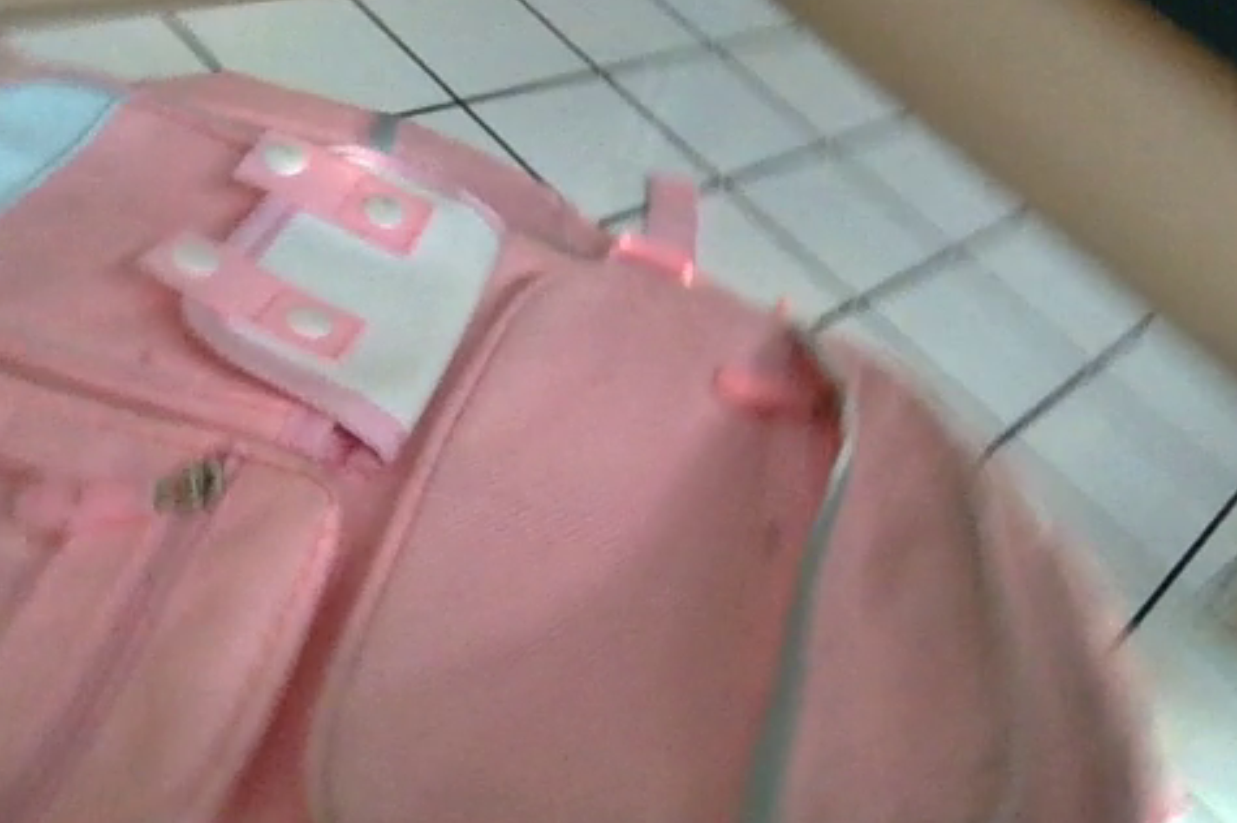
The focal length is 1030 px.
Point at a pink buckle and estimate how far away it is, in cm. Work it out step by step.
Location: (313, 181)
Endpoints: (252, 153), (422, 231)
Size in pixels = √((422 − 252)² + (231 − 153)²) = 187 px
Real size ≈ 5.7 cm
Distance from the camera = focal length × real size ÷ size in pixels = 1030 × 5.7 ÷ 187 = 31.4 cm
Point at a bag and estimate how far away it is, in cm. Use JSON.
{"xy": [334, 506], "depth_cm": 24.9}
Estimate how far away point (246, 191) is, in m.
0.306
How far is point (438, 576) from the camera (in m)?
0.246
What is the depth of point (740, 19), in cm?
67.0
